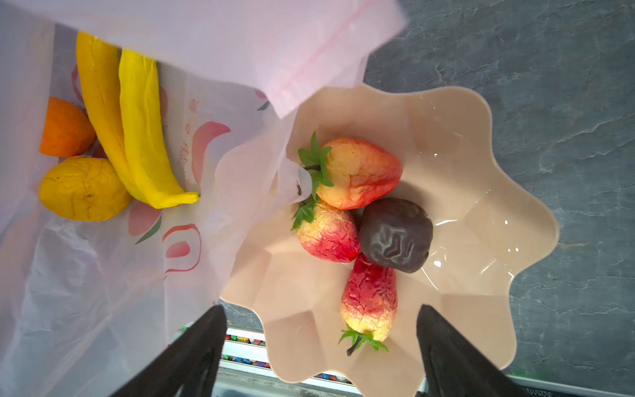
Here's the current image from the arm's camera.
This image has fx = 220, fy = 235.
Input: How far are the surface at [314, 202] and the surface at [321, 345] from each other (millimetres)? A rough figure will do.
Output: I'd say 132 millimetres.
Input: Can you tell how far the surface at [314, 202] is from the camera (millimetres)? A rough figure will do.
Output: It's about 191 millimetres away.
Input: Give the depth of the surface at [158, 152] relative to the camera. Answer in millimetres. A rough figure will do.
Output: 231 millimetres, roughly.
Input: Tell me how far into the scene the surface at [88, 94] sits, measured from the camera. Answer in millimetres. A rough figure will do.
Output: Depth: 225 millimetres.
